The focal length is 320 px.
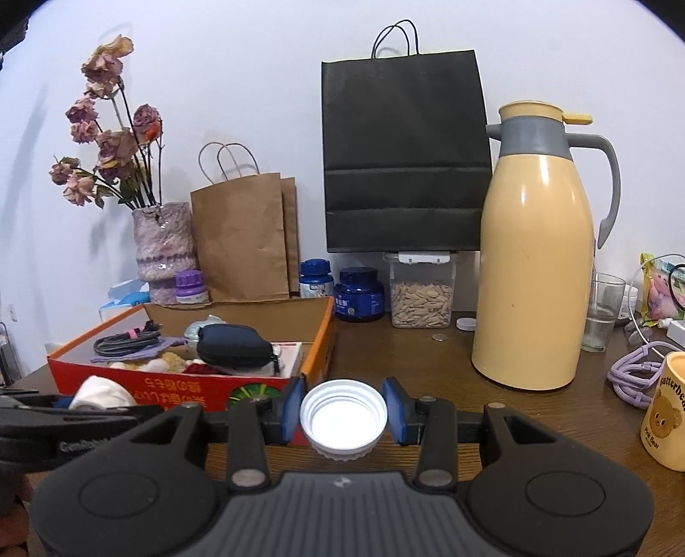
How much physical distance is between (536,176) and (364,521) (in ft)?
1.070

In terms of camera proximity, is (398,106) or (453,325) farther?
(453,325)

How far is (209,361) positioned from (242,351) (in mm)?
32

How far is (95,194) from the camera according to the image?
0.463 m

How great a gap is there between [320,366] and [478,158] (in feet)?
1.188

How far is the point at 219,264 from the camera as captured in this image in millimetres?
564

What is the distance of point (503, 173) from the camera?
0.286 metres

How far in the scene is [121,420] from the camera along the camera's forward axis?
125mm

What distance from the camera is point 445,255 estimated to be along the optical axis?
44.9 cm

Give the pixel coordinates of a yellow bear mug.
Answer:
(666,411)

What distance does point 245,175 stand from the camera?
1.891ft

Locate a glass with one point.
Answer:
(606, 313)

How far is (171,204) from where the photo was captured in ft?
1.706

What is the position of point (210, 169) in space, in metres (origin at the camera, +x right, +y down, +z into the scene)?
(-0.278, -0.292, 0.580)

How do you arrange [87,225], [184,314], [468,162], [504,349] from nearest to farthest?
[504,349] < [468,162] < [184,314] < [87,225]

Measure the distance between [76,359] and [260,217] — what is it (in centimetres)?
37.6

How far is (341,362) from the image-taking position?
40.5 centimetres

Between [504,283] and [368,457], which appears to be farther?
[504,283]

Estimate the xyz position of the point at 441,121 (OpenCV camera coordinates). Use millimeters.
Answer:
(144, -275, 394)

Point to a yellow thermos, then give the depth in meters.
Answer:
(531,257), 0.267 meters

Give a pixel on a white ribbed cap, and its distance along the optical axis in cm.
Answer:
(343, 418), 12.5 cm
